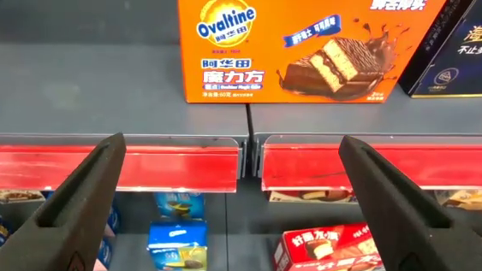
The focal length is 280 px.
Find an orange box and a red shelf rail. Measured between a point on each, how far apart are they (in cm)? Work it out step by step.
Orange box: pixel (287, 50), depth ≈ 20.2 cm
Red shelf rail: pixel (443, 165), depth ≈ 22.0 cm
Gap across the image ≈ 15.4 cm
Depth gap = 22.0 - 20.2 = 1.8 cm
Straight-line distance = sqrt(gap across the image^2 + depth gap^2) = sqrt(15.4^2 + 1.8^2) = 15.5 cm
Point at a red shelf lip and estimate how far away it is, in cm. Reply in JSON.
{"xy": [163, 168], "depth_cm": 22.0}
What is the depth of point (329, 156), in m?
0.218
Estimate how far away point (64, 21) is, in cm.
34.0
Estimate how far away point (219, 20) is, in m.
0.185
